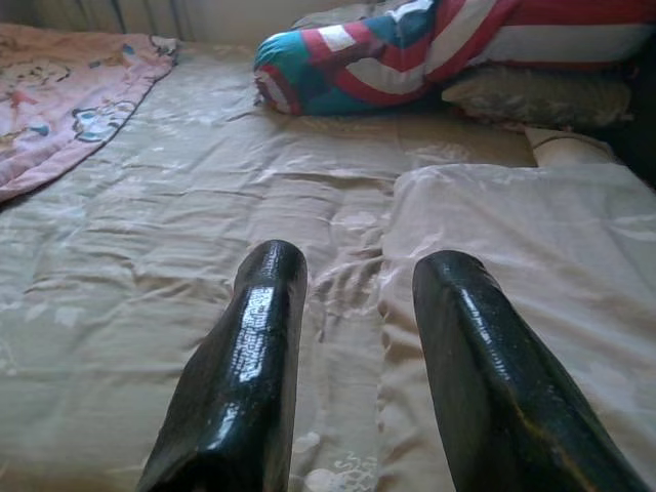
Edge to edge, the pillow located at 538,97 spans 11.9 centimeters.
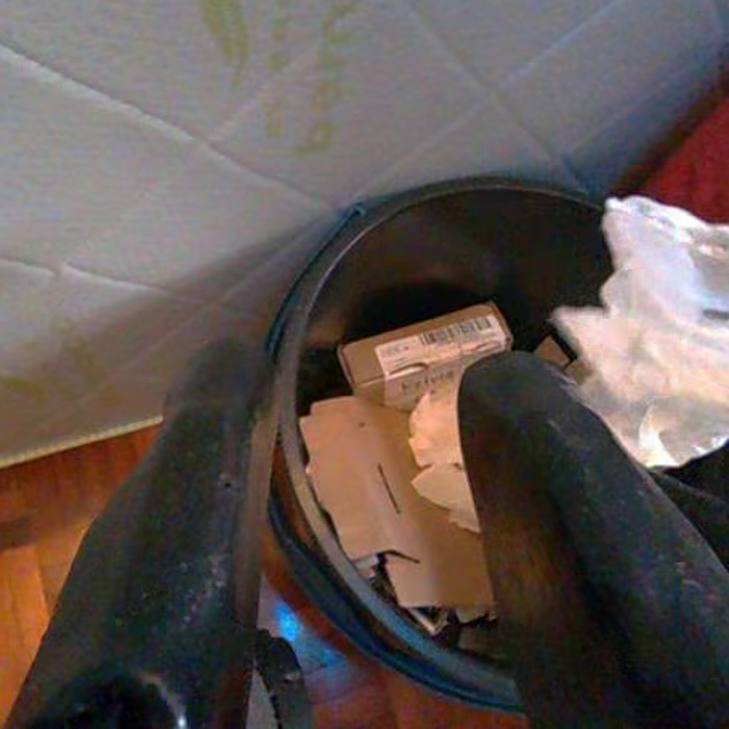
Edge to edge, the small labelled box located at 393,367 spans 4.8 centimeters.
